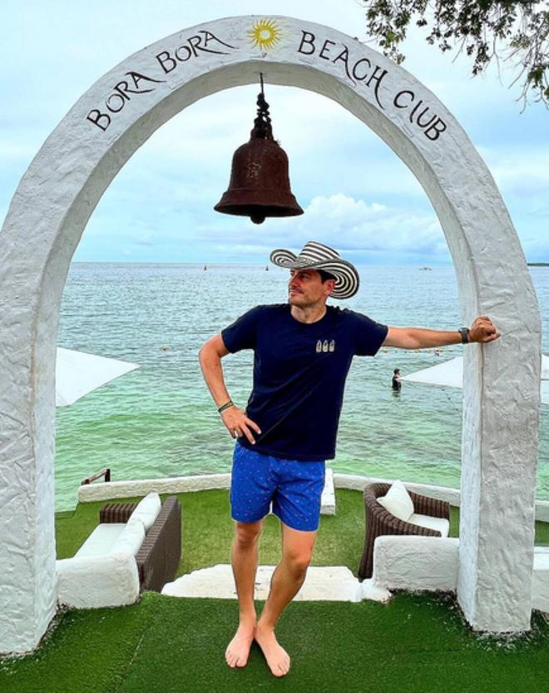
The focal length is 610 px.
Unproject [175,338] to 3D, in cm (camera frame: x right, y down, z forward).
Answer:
(-750, -63, 4616)

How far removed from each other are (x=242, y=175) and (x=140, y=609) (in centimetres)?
296

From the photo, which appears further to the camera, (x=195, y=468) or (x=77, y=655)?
(x=195, y=468)

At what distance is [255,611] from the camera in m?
4.17

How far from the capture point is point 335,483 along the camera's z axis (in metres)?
10.1

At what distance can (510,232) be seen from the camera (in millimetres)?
3732

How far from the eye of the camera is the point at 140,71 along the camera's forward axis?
364 centimetres

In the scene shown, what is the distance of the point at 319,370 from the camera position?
11.0 ft

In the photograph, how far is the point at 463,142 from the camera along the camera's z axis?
372 cm

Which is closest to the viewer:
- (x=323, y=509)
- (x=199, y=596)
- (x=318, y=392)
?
(x=318, y=392)

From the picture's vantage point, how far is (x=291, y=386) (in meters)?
3.37

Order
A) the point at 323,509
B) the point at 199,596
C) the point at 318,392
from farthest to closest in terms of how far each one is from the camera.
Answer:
the point at 323,509 > the point at 199,596 > the point at 318,392

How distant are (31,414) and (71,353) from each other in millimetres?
5820

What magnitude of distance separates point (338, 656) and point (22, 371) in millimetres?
2574

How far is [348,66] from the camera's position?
11.9 feet

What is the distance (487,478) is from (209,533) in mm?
5666

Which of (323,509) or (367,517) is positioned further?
(323,509)

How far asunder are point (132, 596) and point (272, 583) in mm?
1212

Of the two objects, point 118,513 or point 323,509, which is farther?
point 323,509

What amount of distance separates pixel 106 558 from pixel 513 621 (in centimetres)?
273

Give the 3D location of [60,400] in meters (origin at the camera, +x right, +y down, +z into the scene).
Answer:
(-2.81, 0.71, 8.03)

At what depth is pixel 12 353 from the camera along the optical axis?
3639 millimetres

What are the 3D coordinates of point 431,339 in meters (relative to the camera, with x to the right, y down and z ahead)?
(0.91, -0.04, 3.55)
